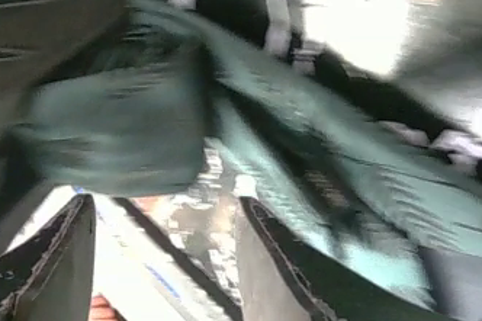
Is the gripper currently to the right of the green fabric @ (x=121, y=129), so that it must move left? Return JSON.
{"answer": true}

